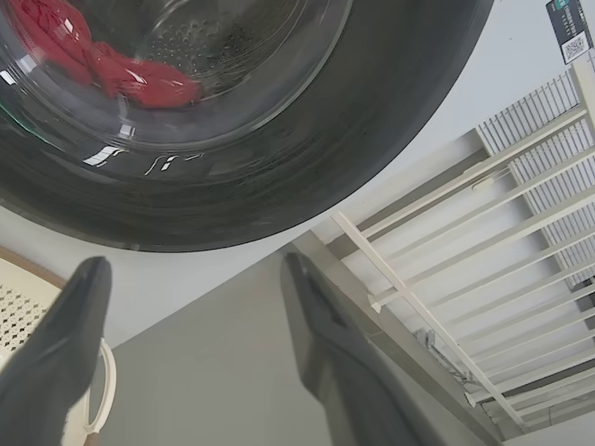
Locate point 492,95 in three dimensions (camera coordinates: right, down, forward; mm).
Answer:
(169, -113, 427)

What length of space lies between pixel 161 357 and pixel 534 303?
1.713 meters

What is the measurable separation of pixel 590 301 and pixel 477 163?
34.74 inches

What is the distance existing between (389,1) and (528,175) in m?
1.431

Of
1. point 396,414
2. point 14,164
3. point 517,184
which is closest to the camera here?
point 396,414

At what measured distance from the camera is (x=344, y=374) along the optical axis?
0.075 metres

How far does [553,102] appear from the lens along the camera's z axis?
143.1 centimetres

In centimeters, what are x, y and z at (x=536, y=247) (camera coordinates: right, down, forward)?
(84.5, 8.3, 180.9)

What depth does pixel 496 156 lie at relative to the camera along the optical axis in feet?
5.044

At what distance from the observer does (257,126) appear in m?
0.376

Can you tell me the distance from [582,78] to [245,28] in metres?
1.189

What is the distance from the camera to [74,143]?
1.166 feet

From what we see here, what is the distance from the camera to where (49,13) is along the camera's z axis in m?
0.347

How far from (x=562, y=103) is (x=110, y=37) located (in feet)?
4.636

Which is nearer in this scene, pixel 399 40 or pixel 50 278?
pixel 399 40

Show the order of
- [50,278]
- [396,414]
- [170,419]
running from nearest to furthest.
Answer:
[396,414], [50,278], [170,419]

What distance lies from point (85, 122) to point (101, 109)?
25 millimetres

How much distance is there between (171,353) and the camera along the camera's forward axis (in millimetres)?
779

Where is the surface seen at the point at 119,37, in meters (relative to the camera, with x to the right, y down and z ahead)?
(-0.169, -0.181, 0.393)

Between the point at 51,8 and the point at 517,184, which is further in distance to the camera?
the point at 517,184

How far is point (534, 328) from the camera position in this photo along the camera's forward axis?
2.098 m

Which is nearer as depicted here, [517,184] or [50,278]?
[50,278]

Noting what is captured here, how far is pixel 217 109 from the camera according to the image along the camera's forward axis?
40.6 cm
